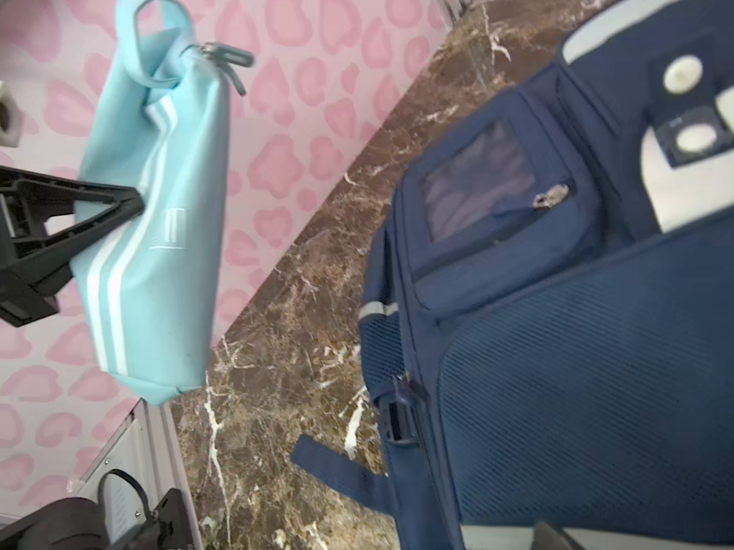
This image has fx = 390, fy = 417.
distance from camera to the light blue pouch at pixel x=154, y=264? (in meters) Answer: Depth: 0.23 meters.
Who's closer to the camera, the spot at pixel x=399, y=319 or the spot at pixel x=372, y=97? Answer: Should be the spot at pixel x=399, y=319.
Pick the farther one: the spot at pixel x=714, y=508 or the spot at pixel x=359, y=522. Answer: the spot at pixel x=359, y=522
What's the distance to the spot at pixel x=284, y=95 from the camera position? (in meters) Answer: I'd say 0.58 meters.
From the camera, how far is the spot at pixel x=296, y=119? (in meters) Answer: Approximately 0.60 meters.
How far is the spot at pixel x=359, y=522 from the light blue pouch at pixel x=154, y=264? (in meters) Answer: roughly 0.23 meters
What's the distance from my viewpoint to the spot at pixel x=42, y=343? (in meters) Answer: Roughly 0.49 meters.
